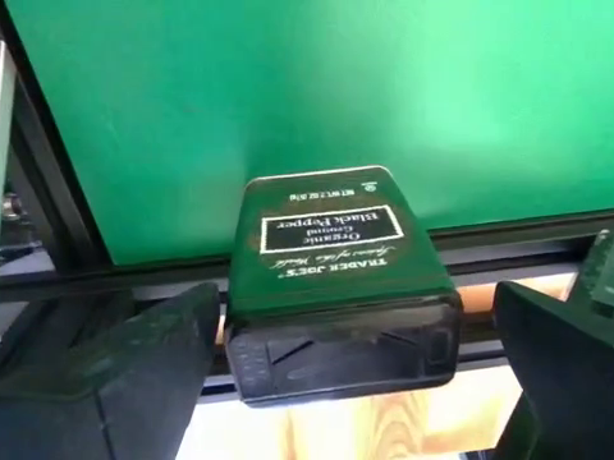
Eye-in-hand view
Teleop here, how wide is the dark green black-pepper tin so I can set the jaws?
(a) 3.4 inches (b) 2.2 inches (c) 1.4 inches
(b)
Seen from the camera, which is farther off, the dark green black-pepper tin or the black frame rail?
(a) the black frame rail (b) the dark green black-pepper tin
(a)
